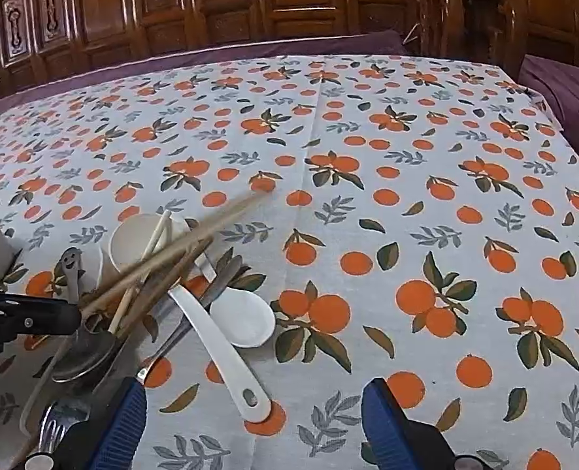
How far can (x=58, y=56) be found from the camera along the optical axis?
1.299 meters

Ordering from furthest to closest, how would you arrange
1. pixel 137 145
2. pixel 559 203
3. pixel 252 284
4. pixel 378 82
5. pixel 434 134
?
pixel 378 82, pixel 137 145, pixel 434 134, pixel 559 203, pixel 252 284

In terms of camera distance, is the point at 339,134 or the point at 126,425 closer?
the point at 126,425

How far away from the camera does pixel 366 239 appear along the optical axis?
279 millimetres

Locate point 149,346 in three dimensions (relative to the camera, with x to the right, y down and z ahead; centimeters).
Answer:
(-8.3, 6.6, 22.3)

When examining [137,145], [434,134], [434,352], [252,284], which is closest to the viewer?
[434,352]

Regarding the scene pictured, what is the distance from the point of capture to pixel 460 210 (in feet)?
0.970

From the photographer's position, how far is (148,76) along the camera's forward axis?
659 mm

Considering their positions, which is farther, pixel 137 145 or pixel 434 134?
pixel 137 145

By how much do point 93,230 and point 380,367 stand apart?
0.259m

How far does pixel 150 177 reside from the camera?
0.373 metres

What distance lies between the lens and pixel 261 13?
45.43 inches

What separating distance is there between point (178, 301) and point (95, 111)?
0.470m

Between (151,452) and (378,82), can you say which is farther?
(378,82)

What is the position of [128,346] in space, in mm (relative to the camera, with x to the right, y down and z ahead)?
(-98, 66, 224)

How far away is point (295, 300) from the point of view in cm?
24.2

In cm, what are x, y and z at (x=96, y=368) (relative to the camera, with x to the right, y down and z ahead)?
(-10.7, 7.3, 19.7)

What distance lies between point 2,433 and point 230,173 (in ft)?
0.919

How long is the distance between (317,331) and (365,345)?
2.8cm

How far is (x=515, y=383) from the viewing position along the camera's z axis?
184 millimetres

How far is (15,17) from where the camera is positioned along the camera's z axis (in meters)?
1.230

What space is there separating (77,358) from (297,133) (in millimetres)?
300

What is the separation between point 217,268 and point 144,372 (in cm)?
8.9
